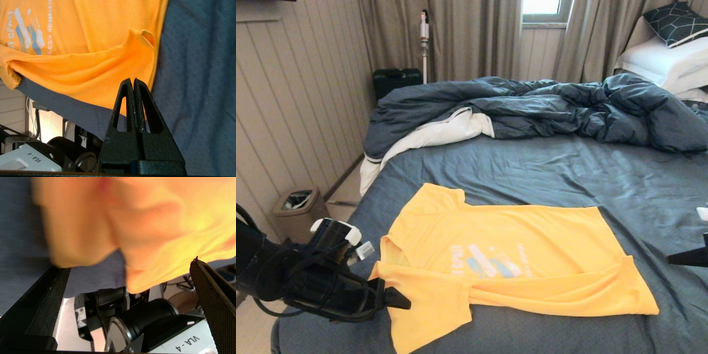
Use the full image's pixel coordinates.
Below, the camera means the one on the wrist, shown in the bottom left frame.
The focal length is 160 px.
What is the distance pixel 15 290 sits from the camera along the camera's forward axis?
0.11 meters

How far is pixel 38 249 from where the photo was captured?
0.312ft

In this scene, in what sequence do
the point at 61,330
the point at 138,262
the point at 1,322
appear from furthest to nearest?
the point at 61,330
the point at 138,262
the point at 1,322

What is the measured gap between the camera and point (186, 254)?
6.61 inches

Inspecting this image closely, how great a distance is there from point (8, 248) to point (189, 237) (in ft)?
0.46

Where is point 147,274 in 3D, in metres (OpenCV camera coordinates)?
(0.028, 0.009, 0.157)

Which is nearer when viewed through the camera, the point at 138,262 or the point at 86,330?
the point at 138,262

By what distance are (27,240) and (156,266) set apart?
0.11 metres

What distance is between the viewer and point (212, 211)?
0.444ft

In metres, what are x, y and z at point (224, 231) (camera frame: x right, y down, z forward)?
(0.108, -0.034, 0.162)

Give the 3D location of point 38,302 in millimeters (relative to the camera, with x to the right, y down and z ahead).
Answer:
(-41, 19, 81)

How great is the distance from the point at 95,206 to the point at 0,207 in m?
0.04

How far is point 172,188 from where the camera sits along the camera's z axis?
9.6cm

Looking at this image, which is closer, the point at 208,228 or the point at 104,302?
the point at 208,228

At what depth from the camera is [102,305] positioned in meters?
0.63

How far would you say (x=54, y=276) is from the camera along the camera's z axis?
0.10 meters

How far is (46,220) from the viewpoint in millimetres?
85

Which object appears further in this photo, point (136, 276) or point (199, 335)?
point (199, 335)

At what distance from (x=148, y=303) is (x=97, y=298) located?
219 millimetres

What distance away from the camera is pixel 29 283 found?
0.11 meters

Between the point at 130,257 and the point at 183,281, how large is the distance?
1.471 ft

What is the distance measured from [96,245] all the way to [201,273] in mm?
72

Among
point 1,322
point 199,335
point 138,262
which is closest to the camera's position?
point 1,322
